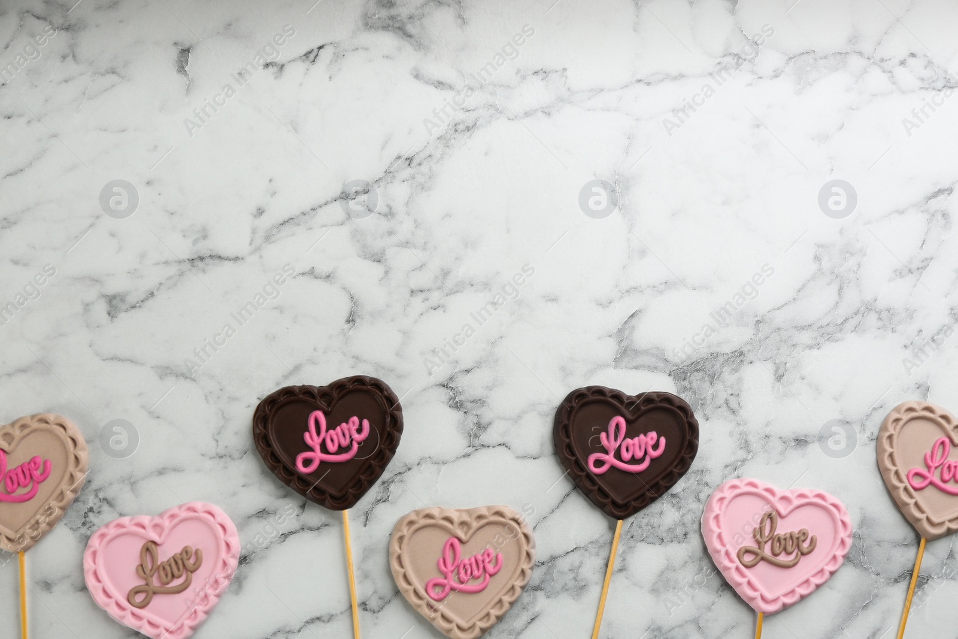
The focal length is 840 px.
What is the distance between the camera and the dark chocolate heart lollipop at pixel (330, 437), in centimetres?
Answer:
41.8
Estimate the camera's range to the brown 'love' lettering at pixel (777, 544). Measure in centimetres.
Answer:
43.4
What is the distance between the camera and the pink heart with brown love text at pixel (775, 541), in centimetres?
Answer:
43.4
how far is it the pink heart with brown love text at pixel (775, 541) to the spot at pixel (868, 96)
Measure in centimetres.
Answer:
24.4
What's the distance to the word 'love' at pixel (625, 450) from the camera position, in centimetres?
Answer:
42.8
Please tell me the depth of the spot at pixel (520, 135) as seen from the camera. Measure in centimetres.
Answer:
44.1
